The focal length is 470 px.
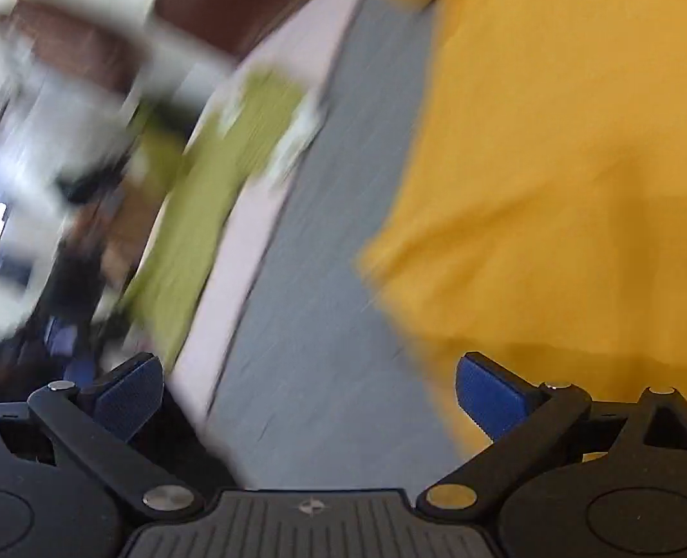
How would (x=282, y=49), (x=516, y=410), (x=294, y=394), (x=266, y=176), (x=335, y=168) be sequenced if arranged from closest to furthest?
(x=516, y=410) < (x=294, y=394) < (x=335, y=168) < (x=266, y=176) < (x=282, y=49)

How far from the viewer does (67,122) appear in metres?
1.177

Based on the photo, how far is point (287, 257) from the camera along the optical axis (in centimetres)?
40.8

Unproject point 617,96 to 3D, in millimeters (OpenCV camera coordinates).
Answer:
(116, -72, 168)

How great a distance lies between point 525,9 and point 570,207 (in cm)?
13.9

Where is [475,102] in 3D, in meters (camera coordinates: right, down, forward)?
(0.078, -0.100, 0.258)

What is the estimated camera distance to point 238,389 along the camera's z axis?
395 millimetres

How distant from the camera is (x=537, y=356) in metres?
0.172

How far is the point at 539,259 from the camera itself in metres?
0.186

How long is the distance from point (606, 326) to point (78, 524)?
16.1 cm

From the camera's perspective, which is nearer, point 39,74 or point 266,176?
point 266,176

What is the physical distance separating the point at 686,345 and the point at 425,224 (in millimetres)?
163

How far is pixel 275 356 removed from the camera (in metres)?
0.361

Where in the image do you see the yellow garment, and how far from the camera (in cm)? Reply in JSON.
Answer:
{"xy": [621, 148], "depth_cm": 16.2}

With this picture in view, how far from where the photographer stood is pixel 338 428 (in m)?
0.265

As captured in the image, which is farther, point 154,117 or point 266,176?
point 154,117

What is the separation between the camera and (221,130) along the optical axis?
74.0 cm

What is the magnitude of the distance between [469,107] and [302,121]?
248 mm
